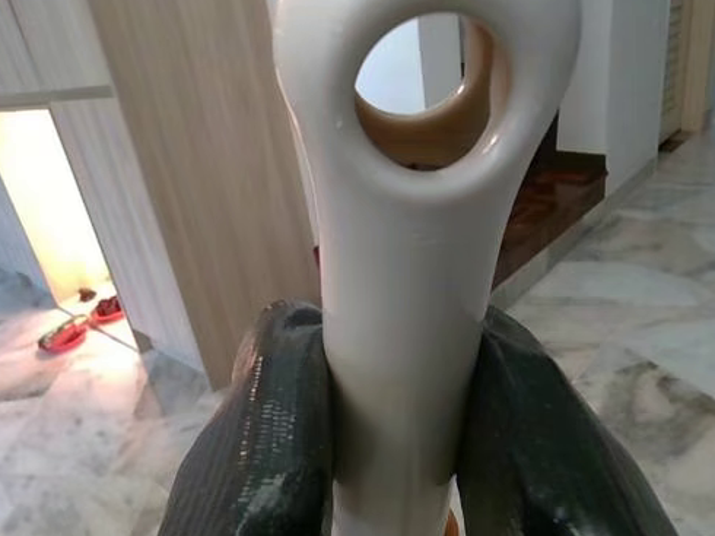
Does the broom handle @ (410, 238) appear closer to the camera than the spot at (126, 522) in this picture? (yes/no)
Yes
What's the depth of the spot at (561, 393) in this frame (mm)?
71 mm
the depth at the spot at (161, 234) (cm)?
129.6 cm
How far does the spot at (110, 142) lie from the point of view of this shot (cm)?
127.8 cm
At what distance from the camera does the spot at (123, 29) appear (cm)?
116.3 cm
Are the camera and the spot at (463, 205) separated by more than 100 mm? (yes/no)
No
